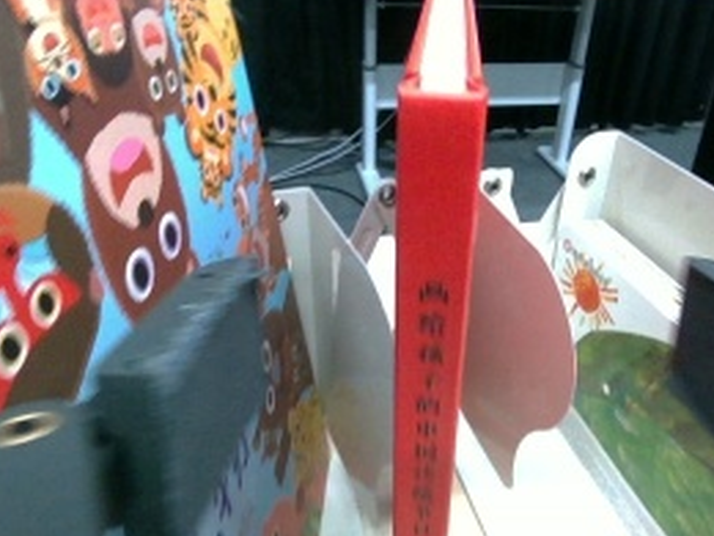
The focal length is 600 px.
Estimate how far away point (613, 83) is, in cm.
258.2
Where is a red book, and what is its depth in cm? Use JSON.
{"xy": [443, 94], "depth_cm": 7.4}
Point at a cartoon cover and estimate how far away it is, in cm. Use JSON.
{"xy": [50, 177], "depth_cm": 10.2}
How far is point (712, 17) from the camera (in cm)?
252.4
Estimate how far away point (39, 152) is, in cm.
9.9
